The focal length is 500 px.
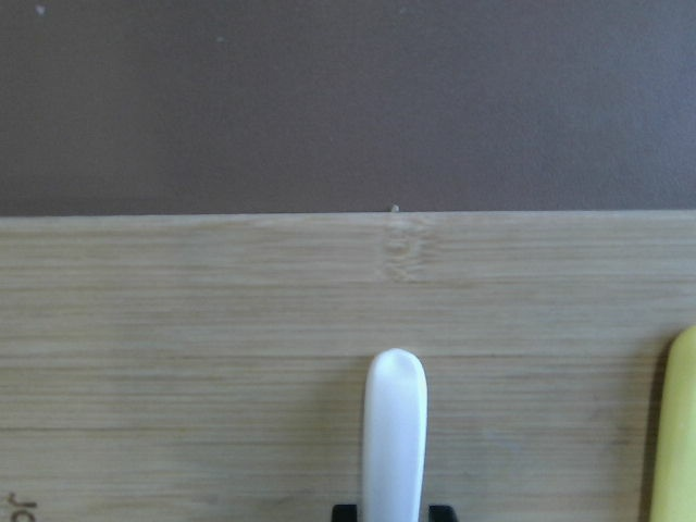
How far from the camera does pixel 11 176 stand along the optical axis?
6.20 inches

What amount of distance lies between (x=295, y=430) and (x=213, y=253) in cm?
5.8

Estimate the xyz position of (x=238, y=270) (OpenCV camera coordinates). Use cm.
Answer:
(-3.2, 0.3, 14.5)

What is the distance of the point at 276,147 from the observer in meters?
0.16

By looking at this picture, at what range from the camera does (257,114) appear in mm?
155

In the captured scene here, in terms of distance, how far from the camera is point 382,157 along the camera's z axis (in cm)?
15.6

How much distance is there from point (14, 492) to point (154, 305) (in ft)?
0.25

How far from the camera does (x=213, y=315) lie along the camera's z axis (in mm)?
147

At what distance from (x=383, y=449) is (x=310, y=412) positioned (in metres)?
0.02

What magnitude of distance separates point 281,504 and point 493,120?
0.13 metres

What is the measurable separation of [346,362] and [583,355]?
0.07m

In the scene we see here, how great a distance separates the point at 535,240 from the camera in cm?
14.4

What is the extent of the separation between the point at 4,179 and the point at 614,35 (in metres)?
0.19

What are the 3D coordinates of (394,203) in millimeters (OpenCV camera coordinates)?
(14, -17, 158)

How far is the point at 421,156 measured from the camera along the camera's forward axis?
156mm

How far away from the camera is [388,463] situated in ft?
0.46

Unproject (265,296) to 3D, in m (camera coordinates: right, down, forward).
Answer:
(-0.024, 0.011, 0.146)

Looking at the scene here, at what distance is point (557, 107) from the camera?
0.504ft
